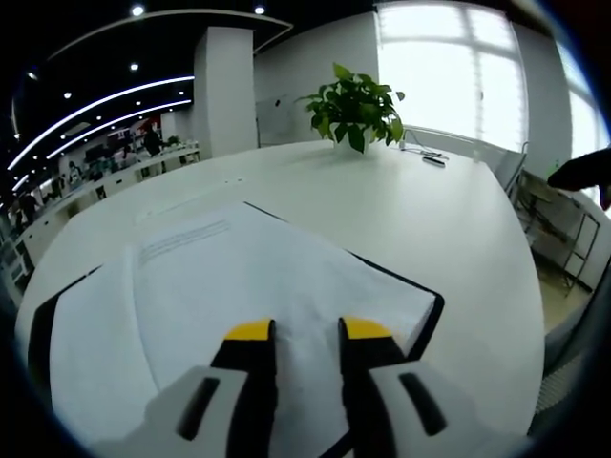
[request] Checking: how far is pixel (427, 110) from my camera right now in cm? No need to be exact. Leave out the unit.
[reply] 159
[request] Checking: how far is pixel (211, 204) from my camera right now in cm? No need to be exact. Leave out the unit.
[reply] 33
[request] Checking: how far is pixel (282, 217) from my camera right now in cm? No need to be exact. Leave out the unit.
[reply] 28
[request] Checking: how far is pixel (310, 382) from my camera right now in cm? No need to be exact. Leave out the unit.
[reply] 8
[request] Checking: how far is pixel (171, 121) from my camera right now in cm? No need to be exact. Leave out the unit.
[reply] 472
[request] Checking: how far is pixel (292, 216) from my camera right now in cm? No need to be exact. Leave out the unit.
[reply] 28
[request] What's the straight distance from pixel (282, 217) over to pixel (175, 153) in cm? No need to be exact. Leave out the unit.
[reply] 261
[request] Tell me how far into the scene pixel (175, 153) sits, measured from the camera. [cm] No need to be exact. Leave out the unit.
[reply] 204
